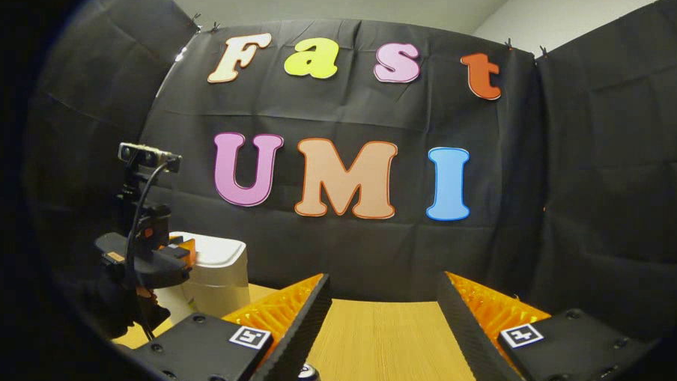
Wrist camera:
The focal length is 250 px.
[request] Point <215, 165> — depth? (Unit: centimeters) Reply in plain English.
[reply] Maybe 86 centimetres.
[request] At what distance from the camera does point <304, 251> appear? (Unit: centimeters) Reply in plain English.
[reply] Approximately 80 centimetres.
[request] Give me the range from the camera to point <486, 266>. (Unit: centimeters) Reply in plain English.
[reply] Around 74 centimetres.
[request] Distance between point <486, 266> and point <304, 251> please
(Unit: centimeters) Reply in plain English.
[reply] Approximately 65 centimetres.
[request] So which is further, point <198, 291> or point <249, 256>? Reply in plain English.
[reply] Point <249, 256> is farther.
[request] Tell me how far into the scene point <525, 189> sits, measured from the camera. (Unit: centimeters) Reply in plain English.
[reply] About 76 centimetres from the camera.
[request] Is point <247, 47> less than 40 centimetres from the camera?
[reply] nope
